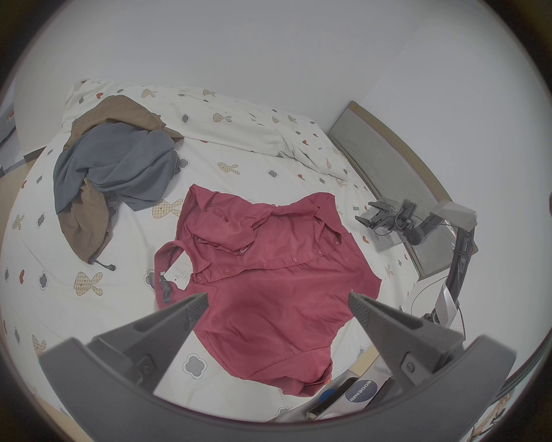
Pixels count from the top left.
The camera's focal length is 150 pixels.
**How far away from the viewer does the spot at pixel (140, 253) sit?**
about 243 millimeters

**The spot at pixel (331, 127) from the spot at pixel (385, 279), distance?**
about 1376 millimeters

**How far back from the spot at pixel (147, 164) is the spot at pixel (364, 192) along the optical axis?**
about 652 millimeters

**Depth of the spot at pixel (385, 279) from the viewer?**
about 527 millimeters

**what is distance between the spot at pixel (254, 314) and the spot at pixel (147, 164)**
about 402 millimeters

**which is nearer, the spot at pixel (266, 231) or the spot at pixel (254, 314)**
the spot at pixel (254, 314)

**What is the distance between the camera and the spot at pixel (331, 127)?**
about 1252 millimeters

